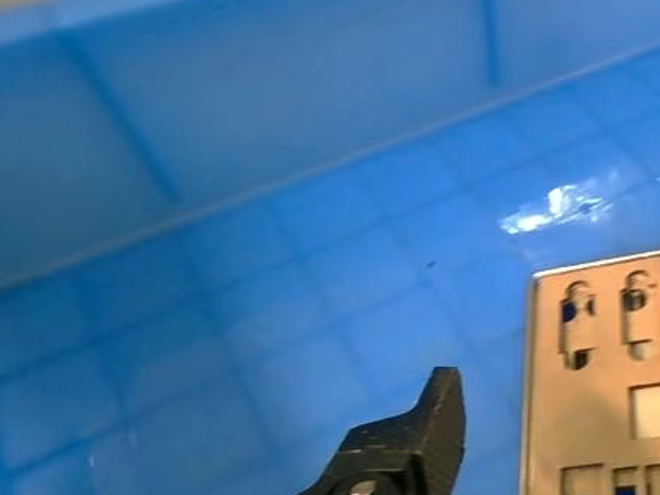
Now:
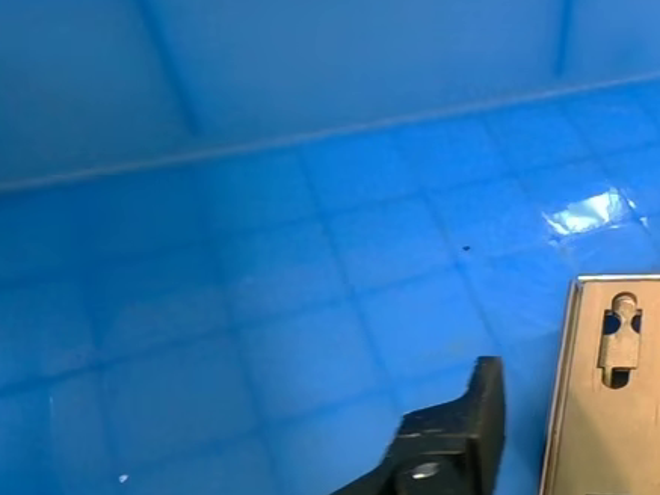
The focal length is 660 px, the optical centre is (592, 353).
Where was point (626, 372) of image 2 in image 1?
[585, 353]
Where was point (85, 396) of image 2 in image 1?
[117, 450]
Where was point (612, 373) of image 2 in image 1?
[574, 356]
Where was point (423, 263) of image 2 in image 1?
[394, 284]
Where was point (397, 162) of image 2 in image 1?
[358, 195]
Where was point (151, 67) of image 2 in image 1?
[123, 151]
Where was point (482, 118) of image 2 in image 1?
[430, 140]
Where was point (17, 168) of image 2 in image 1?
[24, 260]
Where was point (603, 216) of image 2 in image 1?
[553, 212]
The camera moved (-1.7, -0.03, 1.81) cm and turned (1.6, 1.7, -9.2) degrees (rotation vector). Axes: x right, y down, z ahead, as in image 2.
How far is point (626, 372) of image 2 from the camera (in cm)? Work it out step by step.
Same point in image 1: (585, 353)
Lens distortion: small
With the camera's turn undone = (585, 353) rotated by (-1.6, -1.7, 9.2) degrees = (564, 369)
Shift in x = 564 - 626 = -62 px
Pixels from centre = 564 - 592 = -28 px
Depth = (focal length * move right - pixels from centre * move ahead) / shift = (660 * (-1.7) - (-28) * 1.81) / (-62) = (-1122 - (-50.68)) / (-62) = -1071.32 / (-62) = 17.3 cm
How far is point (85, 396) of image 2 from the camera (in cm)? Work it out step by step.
Same point in image 1: (117, 450)
Lens distortion: too large to triangulate
Depth ≈ 15.8 cm
